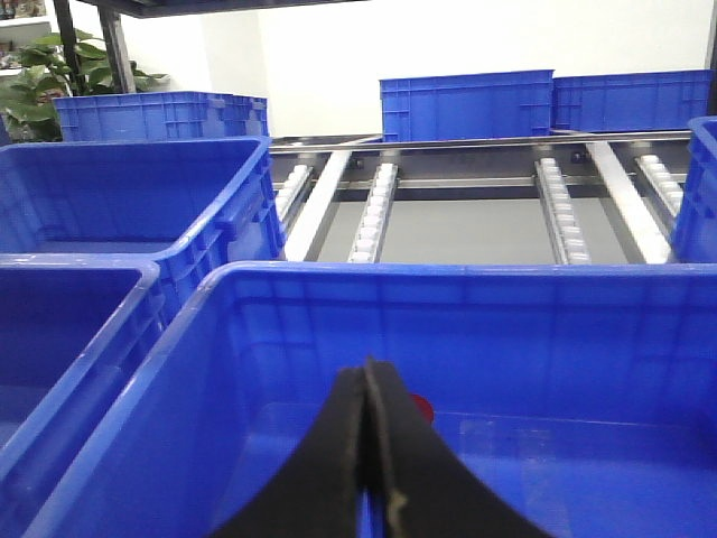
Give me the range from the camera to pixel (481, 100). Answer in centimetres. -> 133.2 cm.
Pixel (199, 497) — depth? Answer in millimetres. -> 423 mm.
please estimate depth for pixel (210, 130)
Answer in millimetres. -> 1561 mm.
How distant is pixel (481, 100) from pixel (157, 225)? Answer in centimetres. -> 84.2 cm.
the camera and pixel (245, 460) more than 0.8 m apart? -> No.
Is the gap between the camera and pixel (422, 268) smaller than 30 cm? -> No.
